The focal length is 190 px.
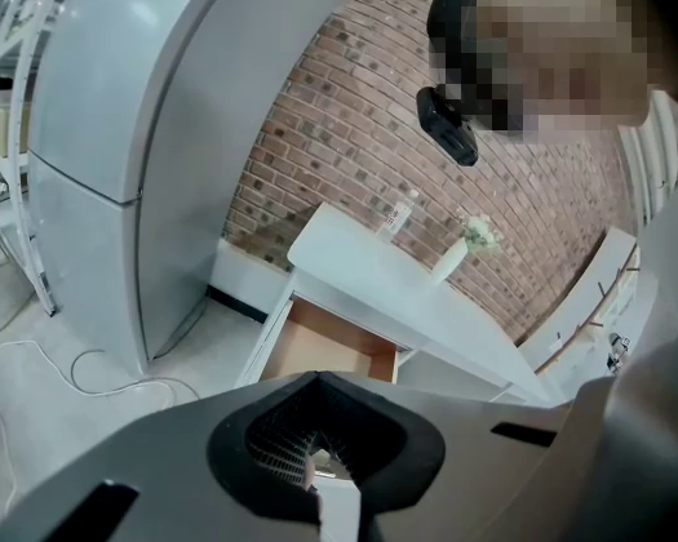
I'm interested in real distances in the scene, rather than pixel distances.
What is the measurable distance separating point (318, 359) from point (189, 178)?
541 millimetres

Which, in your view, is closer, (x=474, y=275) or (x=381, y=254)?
(x=381, y=254)

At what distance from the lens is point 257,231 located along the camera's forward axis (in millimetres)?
833

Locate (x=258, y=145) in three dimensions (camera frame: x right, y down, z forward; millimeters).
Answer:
(-306, -509, 665)

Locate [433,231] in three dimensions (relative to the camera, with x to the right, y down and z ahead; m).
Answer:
(0.430, -0.179, 0.854)

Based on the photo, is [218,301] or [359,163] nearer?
[359,163]

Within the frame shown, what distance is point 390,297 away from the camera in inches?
13.96

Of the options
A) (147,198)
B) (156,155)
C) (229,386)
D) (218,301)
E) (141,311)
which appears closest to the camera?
(156,155)

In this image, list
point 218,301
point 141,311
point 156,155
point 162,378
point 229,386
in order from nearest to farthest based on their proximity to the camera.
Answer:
1. point 156,155
2. point 141,311
3. point 162,378
4. point 229,386
5. point 218,301

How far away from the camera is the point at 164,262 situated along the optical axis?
0.42 meters

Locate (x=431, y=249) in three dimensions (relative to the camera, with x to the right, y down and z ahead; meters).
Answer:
(0.440, -0.102, 0.894)

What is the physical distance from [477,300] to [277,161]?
125.7 cm

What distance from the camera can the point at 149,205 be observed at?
0.27 metres

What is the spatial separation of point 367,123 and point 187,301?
1.05 meters

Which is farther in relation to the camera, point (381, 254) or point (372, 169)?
point (372, 169)

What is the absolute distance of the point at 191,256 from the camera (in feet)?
1.89

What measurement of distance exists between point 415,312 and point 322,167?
0.64 metres

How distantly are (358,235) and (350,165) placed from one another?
1.049 feet

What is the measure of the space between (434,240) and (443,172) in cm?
30.3

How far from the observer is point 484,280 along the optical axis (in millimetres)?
979

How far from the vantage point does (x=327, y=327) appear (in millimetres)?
428

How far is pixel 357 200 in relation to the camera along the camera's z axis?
31.04 inches

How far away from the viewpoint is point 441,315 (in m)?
0.46
